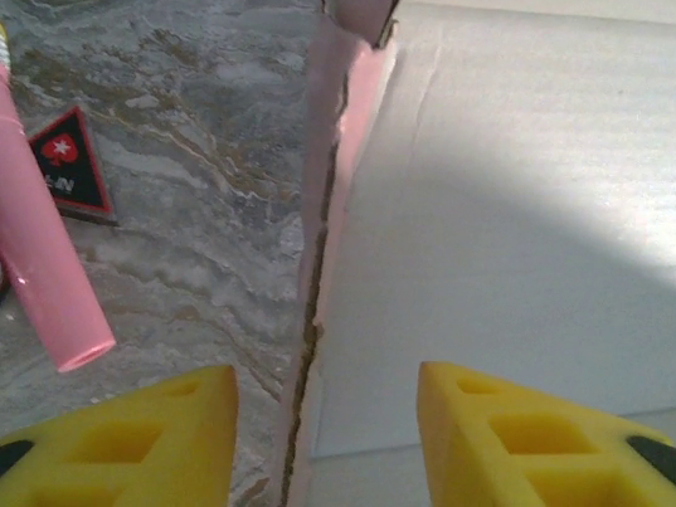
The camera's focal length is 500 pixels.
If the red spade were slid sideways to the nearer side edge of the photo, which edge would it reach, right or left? left
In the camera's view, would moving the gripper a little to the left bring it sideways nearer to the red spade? yes
